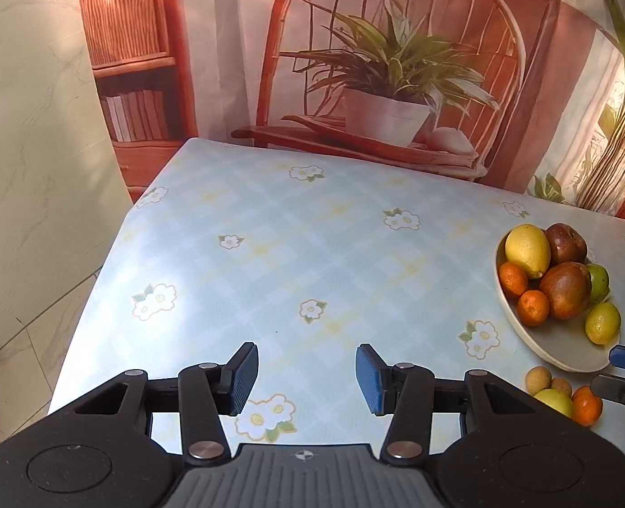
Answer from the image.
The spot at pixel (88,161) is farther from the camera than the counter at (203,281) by 15.1 in.
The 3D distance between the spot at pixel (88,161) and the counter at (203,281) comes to 25.5 in.
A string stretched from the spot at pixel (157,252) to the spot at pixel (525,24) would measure 22.0 in.
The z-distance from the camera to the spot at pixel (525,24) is 12.6 in.
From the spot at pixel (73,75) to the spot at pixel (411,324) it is 31.4 in.
